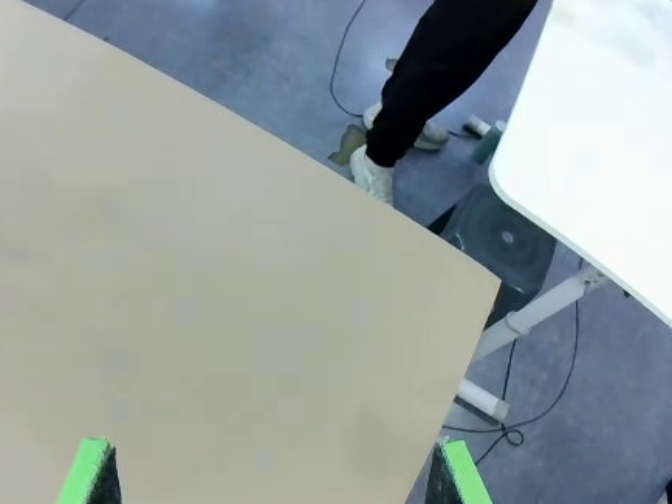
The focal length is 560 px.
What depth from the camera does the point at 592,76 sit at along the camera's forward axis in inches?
40.45

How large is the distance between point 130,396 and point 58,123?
0.370 m

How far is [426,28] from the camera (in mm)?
1270

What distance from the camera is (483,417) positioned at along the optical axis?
1595 mm

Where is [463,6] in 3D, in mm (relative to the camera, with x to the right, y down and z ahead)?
(291, -542, 1147)

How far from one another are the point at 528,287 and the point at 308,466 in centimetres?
91.9

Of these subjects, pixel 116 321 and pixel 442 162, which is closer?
pixel 116 321

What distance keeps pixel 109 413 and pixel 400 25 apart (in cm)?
216.6

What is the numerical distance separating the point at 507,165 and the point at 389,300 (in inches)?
12.77

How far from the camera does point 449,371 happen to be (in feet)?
2.132

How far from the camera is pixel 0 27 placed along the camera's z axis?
69.8 centimetres

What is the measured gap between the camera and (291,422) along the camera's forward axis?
1.879ft

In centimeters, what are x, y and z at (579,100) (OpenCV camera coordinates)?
(46.7, -29.1, 97.7)

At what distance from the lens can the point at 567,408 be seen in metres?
1.687

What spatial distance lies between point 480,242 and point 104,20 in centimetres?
159.0

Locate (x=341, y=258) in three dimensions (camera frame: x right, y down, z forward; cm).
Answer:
(0.7, 0.7, 67.5)

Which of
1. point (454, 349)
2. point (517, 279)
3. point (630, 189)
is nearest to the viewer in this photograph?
point (454, 349)

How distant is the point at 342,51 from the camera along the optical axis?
2.112 meters

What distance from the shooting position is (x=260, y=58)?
6.500 ft

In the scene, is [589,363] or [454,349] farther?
[589,363]

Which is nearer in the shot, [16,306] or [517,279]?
[16,306]

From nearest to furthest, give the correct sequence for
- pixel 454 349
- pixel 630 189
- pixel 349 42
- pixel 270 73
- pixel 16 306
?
pixel 16 306
pixel 454 349
pixel 630 189
pixel 270 73
pixel 349 42

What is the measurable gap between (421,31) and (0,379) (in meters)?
1.172
